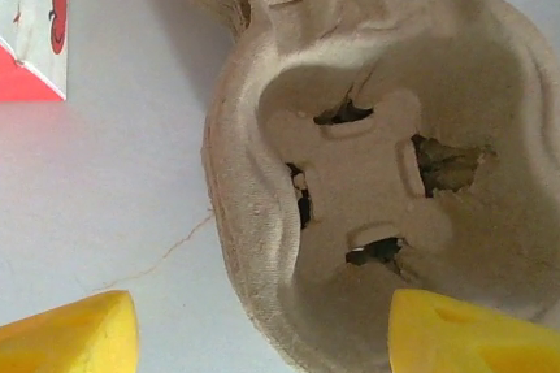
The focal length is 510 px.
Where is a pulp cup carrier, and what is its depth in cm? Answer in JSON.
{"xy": [383, 154], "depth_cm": 18.3}
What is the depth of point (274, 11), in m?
0.149
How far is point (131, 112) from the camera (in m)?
0.208
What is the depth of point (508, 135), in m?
0.156
